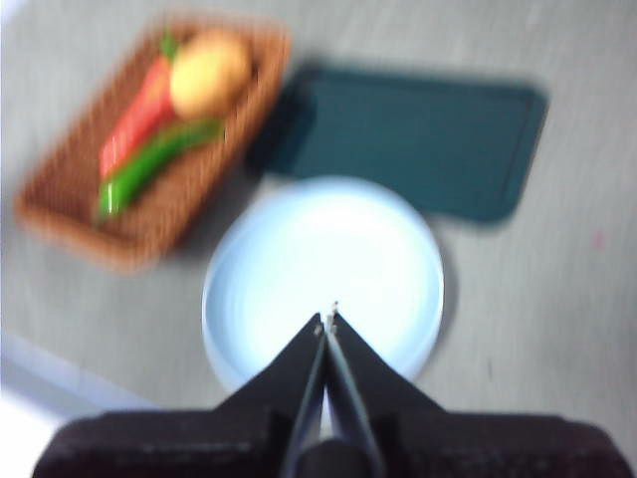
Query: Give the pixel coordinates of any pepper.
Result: (149,164)
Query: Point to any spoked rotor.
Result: spoked rotor not visible
